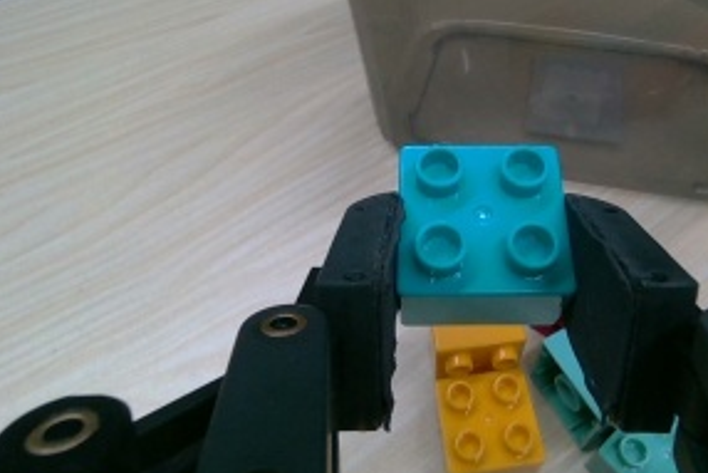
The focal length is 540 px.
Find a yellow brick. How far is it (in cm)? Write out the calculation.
Position in the image: (488, 419)
Opposite edges: (442, 434), (535, 419)
Apparent size = √((535 − 442)² + (434 − 419)²) = 94 px
Real size ≈ 3.1 cm
Distance = focal length × real size ÷ apparent size = 540 × 3.1 ÷ 94 = 17.8 cm
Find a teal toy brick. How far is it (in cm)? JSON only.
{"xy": [483, 241], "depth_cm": 10.2}
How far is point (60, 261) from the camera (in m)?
0.24
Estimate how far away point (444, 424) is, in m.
0.18
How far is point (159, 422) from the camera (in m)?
0.06
